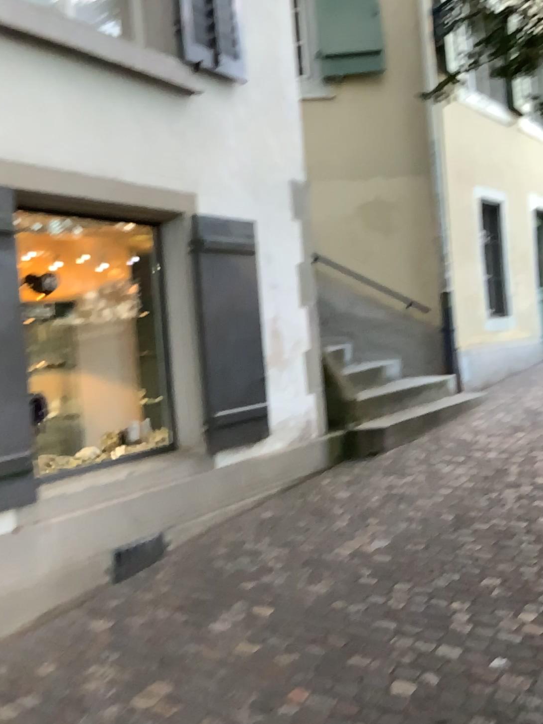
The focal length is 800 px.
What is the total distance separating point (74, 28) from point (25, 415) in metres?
1.96

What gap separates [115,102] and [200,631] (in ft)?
9.02

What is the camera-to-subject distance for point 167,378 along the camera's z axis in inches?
189

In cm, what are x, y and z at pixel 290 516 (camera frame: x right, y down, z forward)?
(12, 94, 493)

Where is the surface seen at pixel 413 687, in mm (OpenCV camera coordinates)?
(496, 1137, 2844)

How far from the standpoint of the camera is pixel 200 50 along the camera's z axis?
15.8 ft

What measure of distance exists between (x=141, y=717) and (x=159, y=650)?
48 cm

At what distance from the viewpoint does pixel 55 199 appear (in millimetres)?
4040

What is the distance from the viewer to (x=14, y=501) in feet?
11.7

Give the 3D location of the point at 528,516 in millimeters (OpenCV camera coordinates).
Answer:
(1420, 850, 4436)

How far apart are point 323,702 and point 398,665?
0.36 m

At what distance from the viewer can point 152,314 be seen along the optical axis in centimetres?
483

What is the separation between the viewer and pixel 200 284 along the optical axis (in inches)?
192

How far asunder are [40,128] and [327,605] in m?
2.61

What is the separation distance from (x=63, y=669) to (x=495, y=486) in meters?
2.85

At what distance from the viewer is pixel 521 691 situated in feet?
9.10

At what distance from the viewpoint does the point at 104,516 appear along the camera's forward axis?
13.4 ft

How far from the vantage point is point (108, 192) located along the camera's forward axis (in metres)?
4.24
